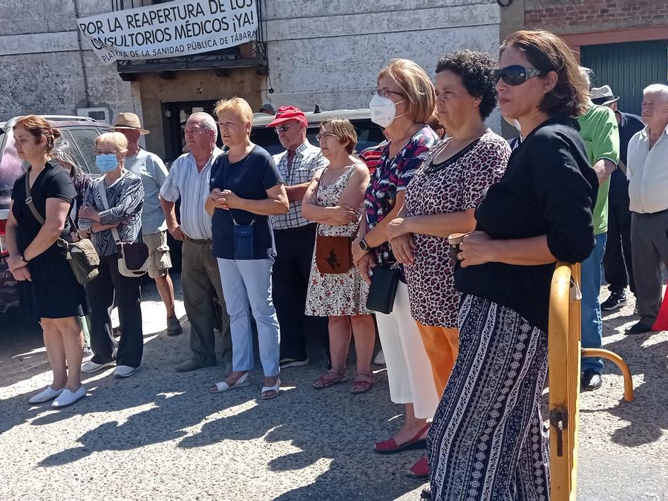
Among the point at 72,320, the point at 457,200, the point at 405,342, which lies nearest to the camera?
the point at 457,200

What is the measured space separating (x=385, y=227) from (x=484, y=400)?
1134mm

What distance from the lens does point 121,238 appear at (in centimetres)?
548

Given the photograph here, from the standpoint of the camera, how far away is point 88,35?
1400 cm

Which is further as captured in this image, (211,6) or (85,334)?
(211,6)

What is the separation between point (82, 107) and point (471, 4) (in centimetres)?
757

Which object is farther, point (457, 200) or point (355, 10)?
point (355, 10)

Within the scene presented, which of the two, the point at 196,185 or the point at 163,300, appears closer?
the point at 196,185

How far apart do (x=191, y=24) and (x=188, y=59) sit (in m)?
0.62

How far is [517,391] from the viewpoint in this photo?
2.55m

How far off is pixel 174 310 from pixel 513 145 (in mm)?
3590

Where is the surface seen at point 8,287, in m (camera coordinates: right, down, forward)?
(-2.45, 0.28, 5.83)

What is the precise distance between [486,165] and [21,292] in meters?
4.00

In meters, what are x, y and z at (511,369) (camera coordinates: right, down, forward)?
(0.58, 0.39, 2.51)

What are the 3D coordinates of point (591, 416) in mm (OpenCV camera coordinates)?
(1425, 921, 4230)

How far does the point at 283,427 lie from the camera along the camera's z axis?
4.38m

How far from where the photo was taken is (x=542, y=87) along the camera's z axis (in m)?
2.50

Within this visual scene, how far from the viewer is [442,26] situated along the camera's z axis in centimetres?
1333

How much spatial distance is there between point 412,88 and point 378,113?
0.21 m

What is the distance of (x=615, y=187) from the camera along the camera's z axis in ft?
21.1

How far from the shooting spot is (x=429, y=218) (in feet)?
10.00

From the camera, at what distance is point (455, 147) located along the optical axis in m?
3.09

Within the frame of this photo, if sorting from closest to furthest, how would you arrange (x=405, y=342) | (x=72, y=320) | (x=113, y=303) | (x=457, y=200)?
(x=457, y=200), (x=405, y=342), (x=72, y=320), (x=113, y=303)
